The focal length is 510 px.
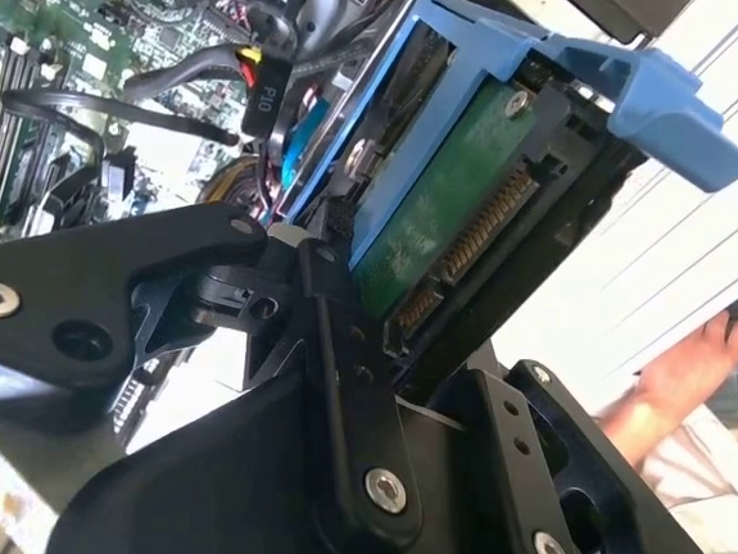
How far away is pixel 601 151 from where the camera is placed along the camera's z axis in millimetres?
85

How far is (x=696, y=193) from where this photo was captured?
37.9 cm

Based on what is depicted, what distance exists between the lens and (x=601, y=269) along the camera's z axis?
0.42 meters

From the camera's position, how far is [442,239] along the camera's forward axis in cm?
10.3

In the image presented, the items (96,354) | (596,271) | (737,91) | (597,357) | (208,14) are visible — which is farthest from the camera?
(597,357)

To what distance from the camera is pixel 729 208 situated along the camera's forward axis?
38.4cm

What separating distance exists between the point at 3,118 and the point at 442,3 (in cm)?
34.0

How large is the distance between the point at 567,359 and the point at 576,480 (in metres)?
0.40

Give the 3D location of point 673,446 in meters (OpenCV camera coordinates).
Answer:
(0.375, 0.210, 0.638)

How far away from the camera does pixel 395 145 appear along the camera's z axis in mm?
144

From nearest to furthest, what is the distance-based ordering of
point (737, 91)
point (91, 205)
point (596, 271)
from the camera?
point (737, 91)
point (91, 205)
point (596, 271)

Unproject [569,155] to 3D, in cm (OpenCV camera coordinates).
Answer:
(3.4, -2.1, 8.7)

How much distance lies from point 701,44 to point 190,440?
15.33 inches

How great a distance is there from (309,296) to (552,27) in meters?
0.14

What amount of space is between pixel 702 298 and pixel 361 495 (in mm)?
464

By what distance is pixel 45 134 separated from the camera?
34.7 cm

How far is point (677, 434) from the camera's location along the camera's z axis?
0.64m

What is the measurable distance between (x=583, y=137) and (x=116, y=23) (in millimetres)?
327

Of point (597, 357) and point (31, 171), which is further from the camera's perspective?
point (597, 357)

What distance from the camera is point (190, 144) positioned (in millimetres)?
350

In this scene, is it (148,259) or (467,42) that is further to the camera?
(467,42)

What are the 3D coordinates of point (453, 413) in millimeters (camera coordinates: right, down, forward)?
(17, 27, 103)

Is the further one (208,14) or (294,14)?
(208,14)
